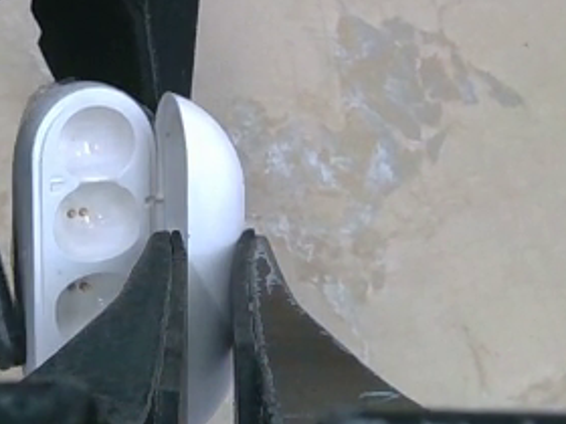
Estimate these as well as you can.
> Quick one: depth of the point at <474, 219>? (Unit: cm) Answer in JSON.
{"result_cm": 44.5}
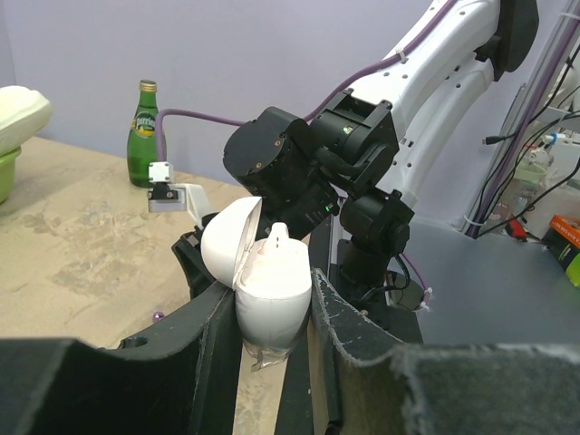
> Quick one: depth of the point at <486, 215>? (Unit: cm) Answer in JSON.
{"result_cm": 73.4}
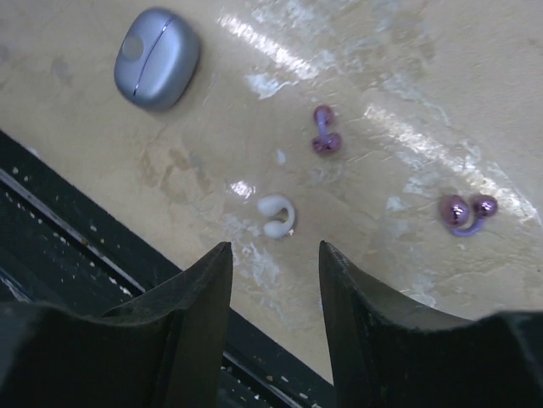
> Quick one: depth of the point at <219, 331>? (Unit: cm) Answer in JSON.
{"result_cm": 11.6}
